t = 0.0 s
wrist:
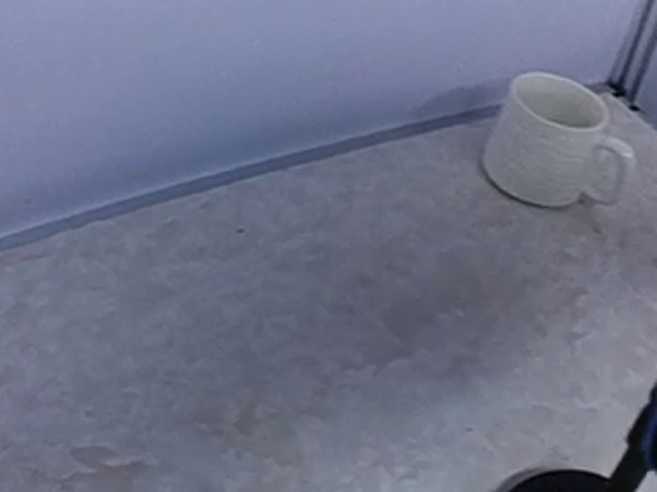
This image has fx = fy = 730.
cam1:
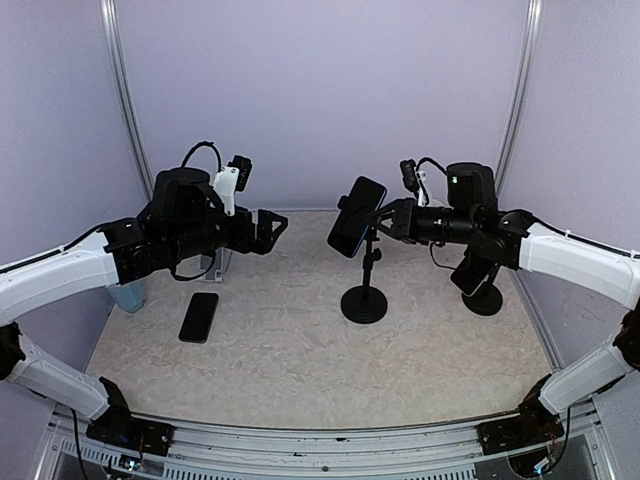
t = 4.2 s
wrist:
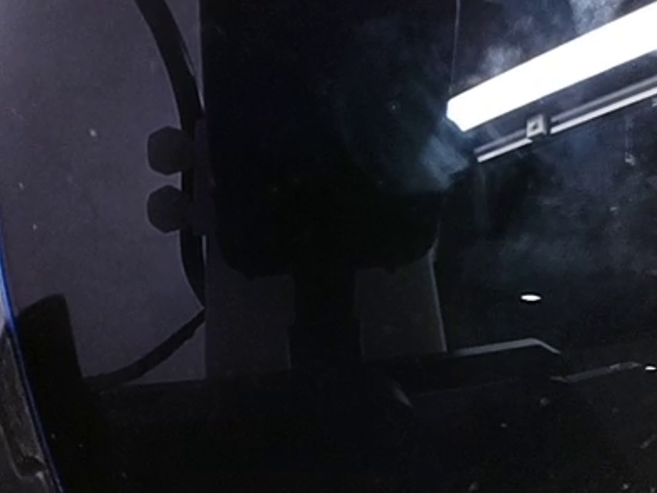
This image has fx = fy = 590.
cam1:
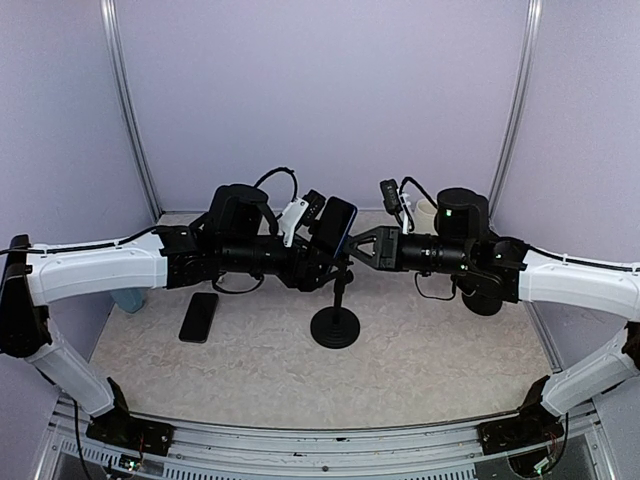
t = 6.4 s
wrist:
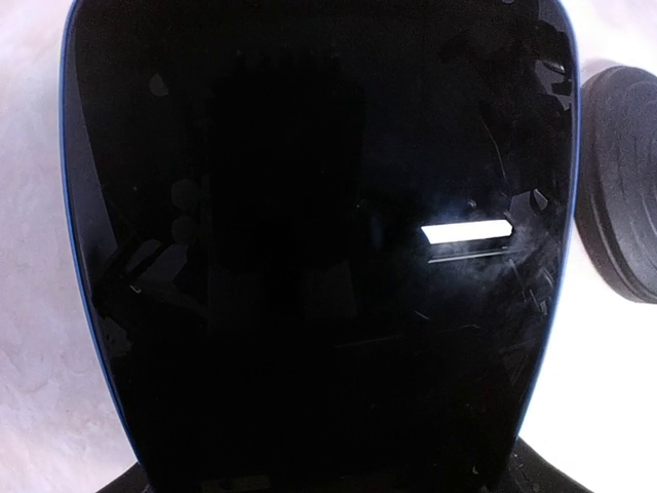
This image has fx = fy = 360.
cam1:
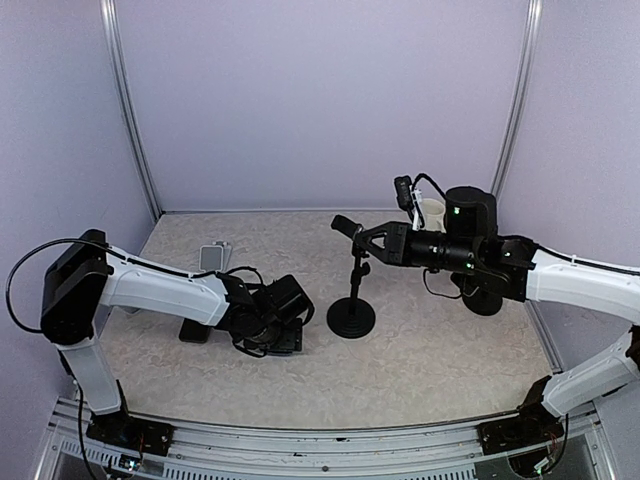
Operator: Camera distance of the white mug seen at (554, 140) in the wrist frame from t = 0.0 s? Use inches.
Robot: 23.0
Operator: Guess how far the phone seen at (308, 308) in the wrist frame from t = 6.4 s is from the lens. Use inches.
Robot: 2.1
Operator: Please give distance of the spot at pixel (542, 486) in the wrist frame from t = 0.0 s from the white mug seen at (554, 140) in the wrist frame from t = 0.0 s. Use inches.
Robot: 11.8
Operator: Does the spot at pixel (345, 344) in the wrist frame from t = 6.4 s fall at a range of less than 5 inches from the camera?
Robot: Yes
